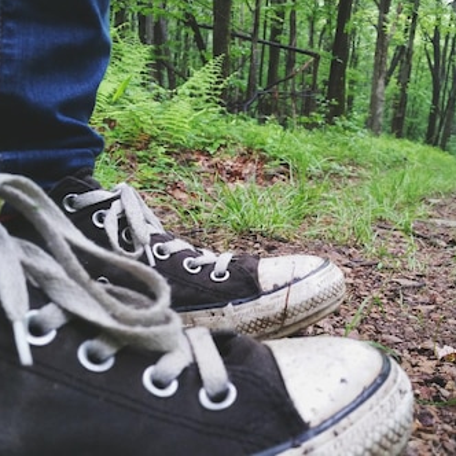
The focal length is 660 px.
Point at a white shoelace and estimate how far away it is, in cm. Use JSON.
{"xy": [72, 285], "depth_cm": 28.0}
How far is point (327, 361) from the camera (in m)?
0.296
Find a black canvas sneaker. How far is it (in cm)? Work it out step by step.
Location: (203, 269)
Edge pixels: (50, 195), (322, 316)
Span in the image = √((322 - 50)² + (316 - 195)²) = 298 px
Real span ≈ 18.3 cm
Depth = focal length × real span / span in the image = 660 × 18.3 / 298 = 40.5 cm
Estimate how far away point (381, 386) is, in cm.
29.3
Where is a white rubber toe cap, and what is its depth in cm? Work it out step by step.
Location: (324, 372)
Edge pixels: (282, 375), (379, 370)
Span in the image = √((379 - 282)² + (375 - 370)²) = 97 px
Real span ≈ 4.3 cm
Depth = focal length × real span / span in the image = 660 × 4.3 / 97 = 29.3 cm
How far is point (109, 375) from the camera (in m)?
0.273
